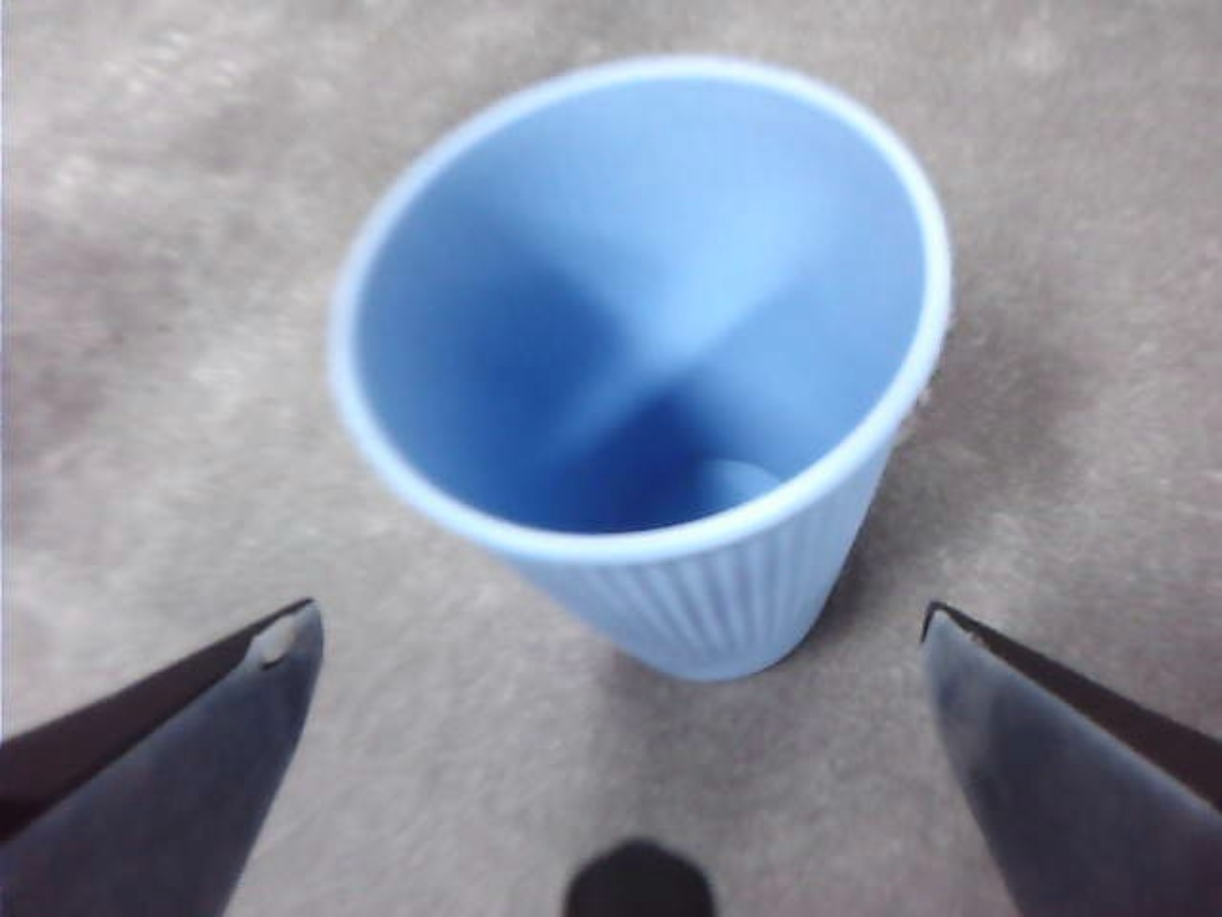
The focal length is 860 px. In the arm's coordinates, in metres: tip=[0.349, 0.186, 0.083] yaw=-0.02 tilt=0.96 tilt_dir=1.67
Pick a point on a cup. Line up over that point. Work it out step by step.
Cup: pixel (650, 363)
Where the gripper would land: (625, 622)
Offset right in the image ≈ 0.003 m
Offset up in the image ≈ 0.060 m
Image right, in the arm's axes = (cos(yaw), sin(yaw)) = (cos(-0.02), sin(-0.02)) = (1.000, -0.020)
Image up, in the arm's axes = (-sin(yaw), cos(yaw)) = (0.020, 1.000)
Move = offset right × image right + offset up × image up = 0.003 × (1.000, -0.020) + 0.060 × (0.020, 1.000) = (0.004, 0.060) m
Target = tip + move = (0.349, 0.186) + (0.004, 0.060) = (0.353, 0.246) m
Length of the move = √(0.004² + 0.060²) = 0.060 m
Already lined up (within 0.02 m)? 0.060 ≥ 0.02, so no
